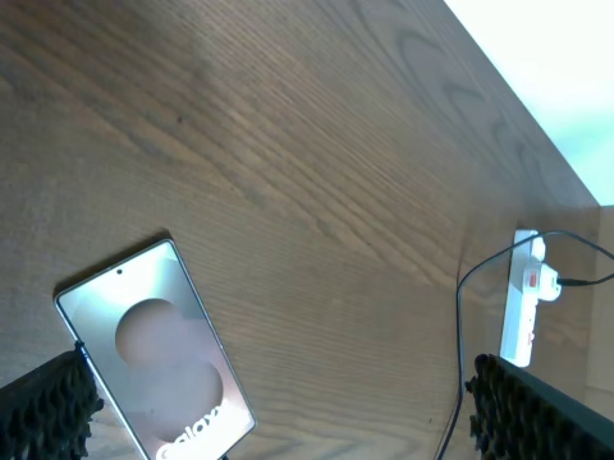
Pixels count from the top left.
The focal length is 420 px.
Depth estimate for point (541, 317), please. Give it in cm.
73.9 cm
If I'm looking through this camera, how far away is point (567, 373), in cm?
82.9 cm
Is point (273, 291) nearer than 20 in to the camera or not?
yes
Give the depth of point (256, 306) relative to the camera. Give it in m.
0.330 m
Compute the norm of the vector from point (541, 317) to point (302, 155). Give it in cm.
60.1 cm
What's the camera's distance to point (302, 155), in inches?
14.3 in
